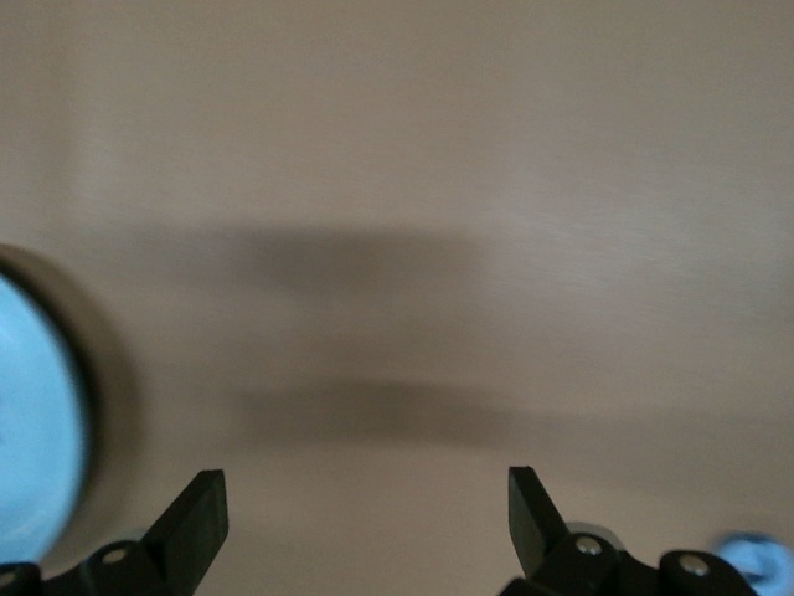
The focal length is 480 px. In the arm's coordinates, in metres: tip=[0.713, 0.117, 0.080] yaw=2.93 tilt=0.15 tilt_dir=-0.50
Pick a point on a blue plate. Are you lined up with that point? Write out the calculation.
Blue plate: at (42, 400)
Spot straight below the gripper: (399, 404)
Offset right in the image: about -0.198 m
Offset up in the image: about -0.001 m
Image right, in the arm's axes = (cos(yaw), sin(yaw)) = (cos(2.93), sin(2.93)) = (-0.978, 0.210)
Image up, in the arm's axes = (-sin(yaw), cos(yaw)) = (-0.210, -0.978)
Move = offset right * image right + offset up * image up = -0.198 * (-0.978, 0.210) + (-0.001) * (-0.210, -0.978) = (0.194, -0.041) m
Target = tip + move = (0.713, 0.117) + (0.194, -0.041) = (0.907, 0.076) m
Length of the move = sqrt(0.194^2 + (-0.041)^2) = 0.198 m
Lined up (within 0.02 m)? 0.198 >= 0.02, so no
